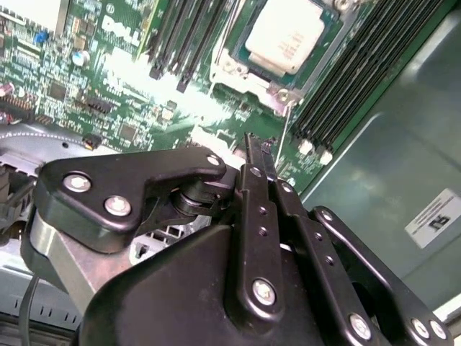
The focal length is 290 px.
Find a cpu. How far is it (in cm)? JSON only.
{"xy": [284, 34], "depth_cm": 18.9}
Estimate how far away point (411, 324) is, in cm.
8.0
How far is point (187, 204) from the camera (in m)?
0.109
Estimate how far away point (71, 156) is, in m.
0.261
